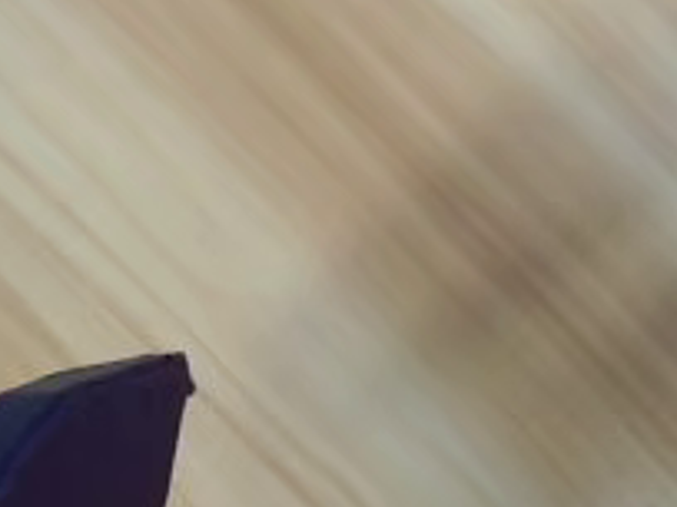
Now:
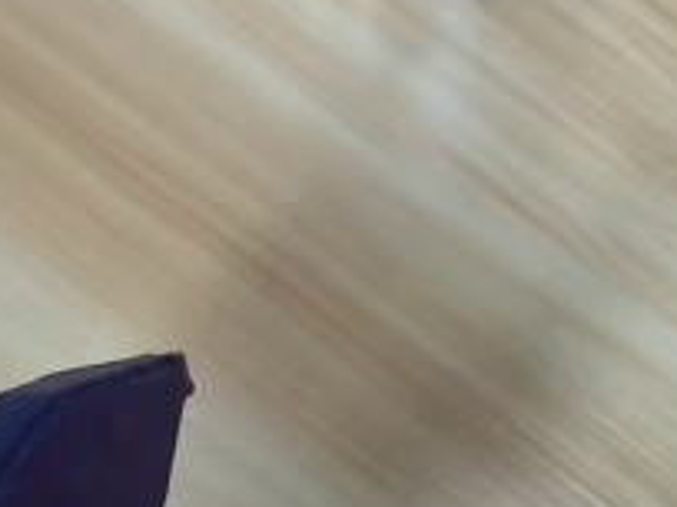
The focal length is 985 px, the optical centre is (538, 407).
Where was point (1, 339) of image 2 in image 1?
[313, 376]
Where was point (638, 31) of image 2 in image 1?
out of view
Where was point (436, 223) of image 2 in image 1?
out of view
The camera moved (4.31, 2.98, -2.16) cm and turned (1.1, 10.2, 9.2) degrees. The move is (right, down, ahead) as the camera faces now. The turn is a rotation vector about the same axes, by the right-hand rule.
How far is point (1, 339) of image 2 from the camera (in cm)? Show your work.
Match in image 1: (313, 376)
Lens distortion: small
Corrected for the turn = (313, 376) rotated by (-1.1, -10.2, -9.2) degrees = (119, 447)
Parallax in x = 119 - 1 = 118 px
Pixels from centre = 119 - 538 = -419 px
Depth = (focal length × move right - pixels from centre × move ahead) / parallax = (985 × 4.31 - (-419) × (-2.16)) / 118 = (4245.35 - 905.04) / 118 = 3340.31 / 118 = 28.3 cm
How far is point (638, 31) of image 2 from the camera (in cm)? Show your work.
Match in image 1: out of view, so can't triangulate
Depth ≈ 32.1 cm
